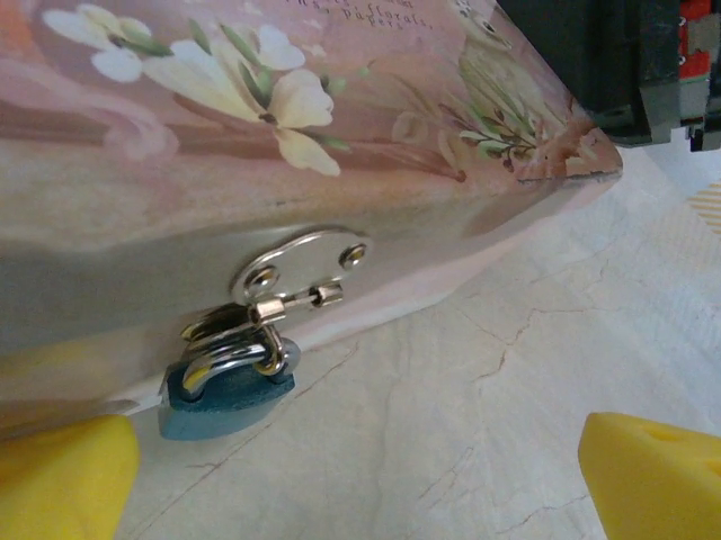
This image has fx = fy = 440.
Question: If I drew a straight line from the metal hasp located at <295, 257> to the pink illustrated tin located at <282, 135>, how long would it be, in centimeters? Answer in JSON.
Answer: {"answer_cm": 1.7}

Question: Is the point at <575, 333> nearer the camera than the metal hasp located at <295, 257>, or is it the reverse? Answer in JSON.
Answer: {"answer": "metal hasp located at <295, 257>"}

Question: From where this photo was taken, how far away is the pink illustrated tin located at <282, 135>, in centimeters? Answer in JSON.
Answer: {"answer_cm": 6.0}

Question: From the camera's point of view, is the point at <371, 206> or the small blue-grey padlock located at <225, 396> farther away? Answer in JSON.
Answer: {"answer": "small blue-grey padlock located at <225, 396>"}

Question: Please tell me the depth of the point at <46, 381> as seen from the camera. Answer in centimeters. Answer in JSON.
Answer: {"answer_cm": 6.7}

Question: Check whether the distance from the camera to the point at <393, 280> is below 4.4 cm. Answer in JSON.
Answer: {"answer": false}

